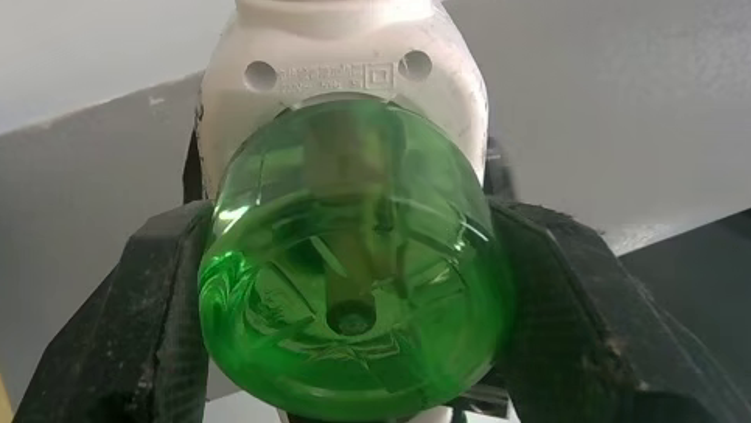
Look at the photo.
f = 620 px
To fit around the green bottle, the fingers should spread 38 mm.
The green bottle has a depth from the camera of 80 mm.
